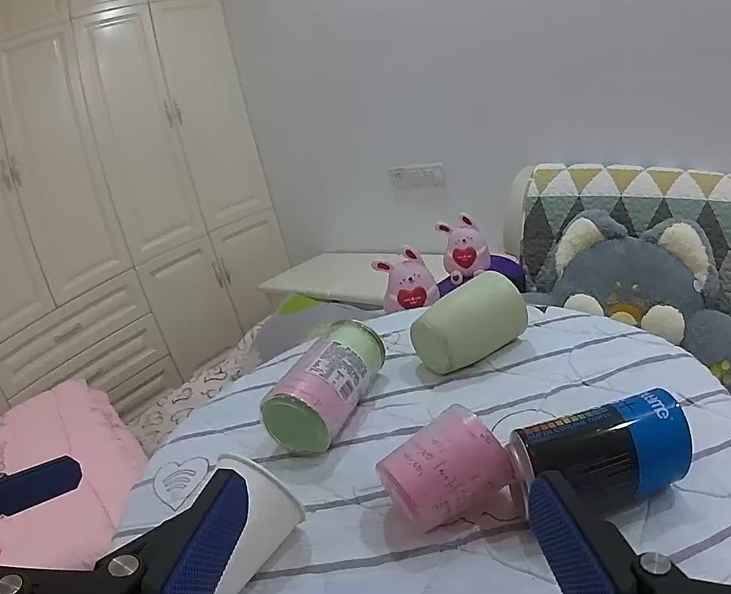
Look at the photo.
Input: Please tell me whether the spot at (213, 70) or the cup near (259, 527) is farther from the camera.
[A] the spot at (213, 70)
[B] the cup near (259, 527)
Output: [A] the spot at (213, 70)
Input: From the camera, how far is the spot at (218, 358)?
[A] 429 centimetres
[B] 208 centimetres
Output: [B] 208 centimetres
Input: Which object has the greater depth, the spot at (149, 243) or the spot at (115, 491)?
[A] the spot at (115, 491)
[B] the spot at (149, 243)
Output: [B] the spot at (149, 243)
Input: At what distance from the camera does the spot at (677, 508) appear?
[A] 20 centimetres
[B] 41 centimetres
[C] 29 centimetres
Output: [A] 20 centimetres
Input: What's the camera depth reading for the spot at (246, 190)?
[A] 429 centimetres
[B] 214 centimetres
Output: [B] 214 centimetres
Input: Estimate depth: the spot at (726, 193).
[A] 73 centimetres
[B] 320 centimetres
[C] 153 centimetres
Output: [A] 73 centimetres
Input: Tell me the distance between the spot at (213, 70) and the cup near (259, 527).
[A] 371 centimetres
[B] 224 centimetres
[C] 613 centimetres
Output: [B] 224 centimetres
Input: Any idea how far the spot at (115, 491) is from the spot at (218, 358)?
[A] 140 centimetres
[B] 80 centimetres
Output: [A] 140 centimetres
